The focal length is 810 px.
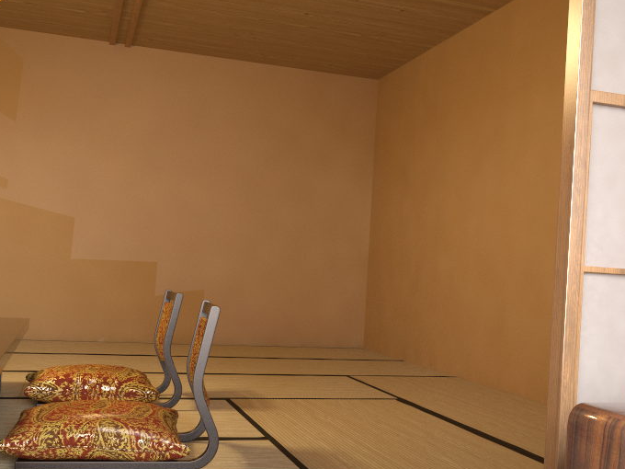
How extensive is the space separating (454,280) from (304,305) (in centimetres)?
195

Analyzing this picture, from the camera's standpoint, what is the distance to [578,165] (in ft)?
4.46

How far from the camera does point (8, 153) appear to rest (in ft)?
22.1

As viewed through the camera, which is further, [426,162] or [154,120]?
[154,120]

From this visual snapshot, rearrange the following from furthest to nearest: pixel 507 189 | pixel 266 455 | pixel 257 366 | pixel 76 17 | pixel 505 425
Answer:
1. pixel 76 17
2. pixel 257 366
3. pixel 507 189
4. pixel 505 425
5. pixel 266 455

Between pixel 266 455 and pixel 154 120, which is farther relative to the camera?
pixel 154 120

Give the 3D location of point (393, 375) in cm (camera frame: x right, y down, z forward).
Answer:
(56, 97, 552)

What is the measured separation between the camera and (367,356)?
678 centimetres

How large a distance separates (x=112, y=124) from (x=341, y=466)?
482cm

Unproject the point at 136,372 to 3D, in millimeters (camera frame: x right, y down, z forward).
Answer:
(-846, 667, 3946)

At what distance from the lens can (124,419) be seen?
2.69m

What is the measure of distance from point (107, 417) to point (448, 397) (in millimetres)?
2428

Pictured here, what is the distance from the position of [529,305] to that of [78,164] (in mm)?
3964

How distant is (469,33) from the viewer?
19.2ft

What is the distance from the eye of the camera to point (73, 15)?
20.6ft

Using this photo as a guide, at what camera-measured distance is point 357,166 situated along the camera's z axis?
755 cm

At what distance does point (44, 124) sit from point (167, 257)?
4.78 feet

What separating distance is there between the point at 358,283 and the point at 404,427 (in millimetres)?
3907

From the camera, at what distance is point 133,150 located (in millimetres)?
6994

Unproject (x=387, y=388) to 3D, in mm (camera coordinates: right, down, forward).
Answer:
(453, 931, 4879)

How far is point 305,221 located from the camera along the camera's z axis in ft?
24.3

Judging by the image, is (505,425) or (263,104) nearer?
(505,425)

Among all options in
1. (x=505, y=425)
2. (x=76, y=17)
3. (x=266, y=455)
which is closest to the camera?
(x=266, y=455)
